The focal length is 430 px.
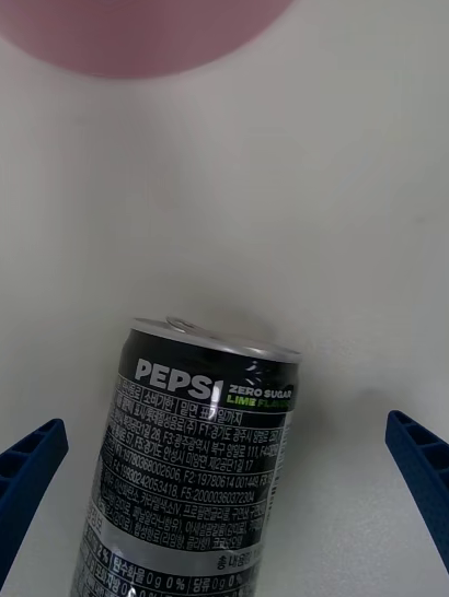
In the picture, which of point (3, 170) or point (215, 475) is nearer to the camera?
point (215, 475)

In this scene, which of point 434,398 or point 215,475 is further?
point 434,398

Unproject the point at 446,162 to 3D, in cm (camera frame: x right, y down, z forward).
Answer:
(8.0, -4.9, 15.3)

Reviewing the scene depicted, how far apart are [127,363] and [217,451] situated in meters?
0.033

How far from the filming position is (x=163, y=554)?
0.102m

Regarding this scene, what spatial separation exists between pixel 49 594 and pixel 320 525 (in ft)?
0.310

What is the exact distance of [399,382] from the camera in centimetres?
14.6

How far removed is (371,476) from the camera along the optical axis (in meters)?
0.143

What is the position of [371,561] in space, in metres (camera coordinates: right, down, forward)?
(0.049, 0.088, 0.140)

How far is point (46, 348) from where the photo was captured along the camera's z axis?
15.3cm

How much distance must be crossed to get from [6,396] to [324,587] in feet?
0.419

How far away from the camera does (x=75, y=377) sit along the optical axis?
0.496 feet

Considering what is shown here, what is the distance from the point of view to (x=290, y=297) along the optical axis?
5.94 inches

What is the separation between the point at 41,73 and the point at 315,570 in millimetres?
203

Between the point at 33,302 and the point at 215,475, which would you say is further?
the point at 33,302

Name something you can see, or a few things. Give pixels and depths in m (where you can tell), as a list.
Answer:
- pink bin (134, 9)
- small black Pepsi can (188, 490): 0.103 m

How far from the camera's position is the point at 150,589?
0.101 m

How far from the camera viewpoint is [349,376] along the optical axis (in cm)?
14.7
